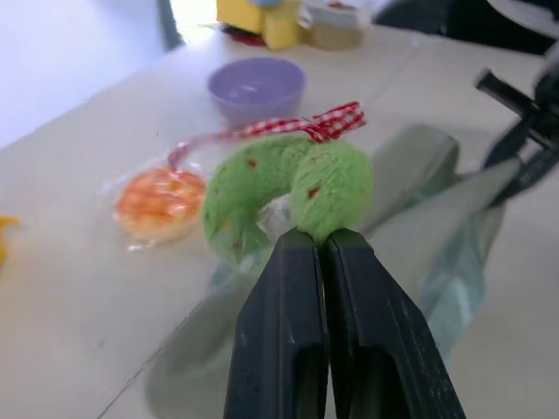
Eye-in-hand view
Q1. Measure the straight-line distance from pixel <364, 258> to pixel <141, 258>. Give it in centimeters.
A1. Roughly 33.0 centimeters.

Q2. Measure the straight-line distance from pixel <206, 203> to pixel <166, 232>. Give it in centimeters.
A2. Roughly 26.3 centimeters.

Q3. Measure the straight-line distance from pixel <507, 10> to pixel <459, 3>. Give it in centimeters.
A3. Roughly 10.8 centimeters.

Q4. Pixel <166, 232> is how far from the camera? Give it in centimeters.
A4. Depth: 36.9 centimeters.

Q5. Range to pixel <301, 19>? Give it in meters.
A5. Its depth is about 0.631 meters.

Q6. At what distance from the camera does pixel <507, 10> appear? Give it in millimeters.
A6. The depth is 683 millimeters.

